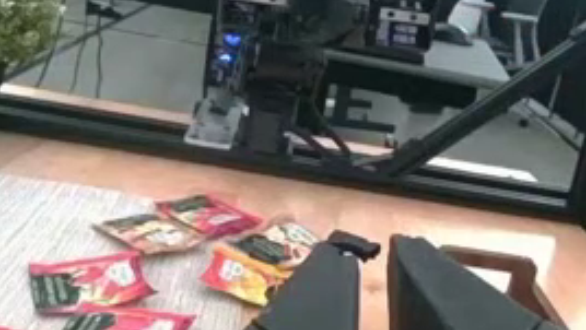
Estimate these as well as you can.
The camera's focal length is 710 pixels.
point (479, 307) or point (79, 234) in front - point (479, 307)
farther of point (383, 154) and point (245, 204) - point (383, 154)
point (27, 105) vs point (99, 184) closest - point (99, 184)
